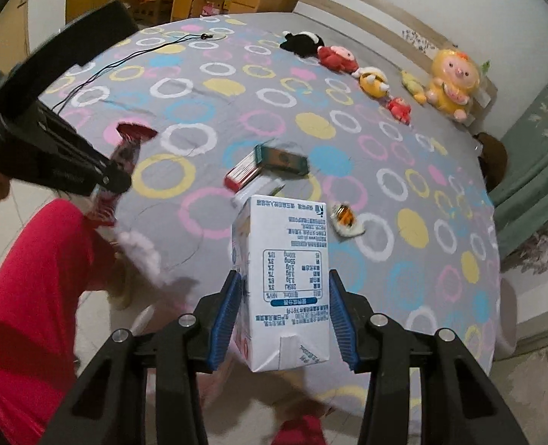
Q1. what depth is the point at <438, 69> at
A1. 104.2 centimetres

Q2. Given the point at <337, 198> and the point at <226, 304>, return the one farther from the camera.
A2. the point at <337, 198>

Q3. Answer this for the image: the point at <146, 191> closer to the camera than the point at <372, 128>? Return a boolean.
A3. true

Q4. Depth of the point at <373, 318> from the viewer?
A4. 7.6 centimetres

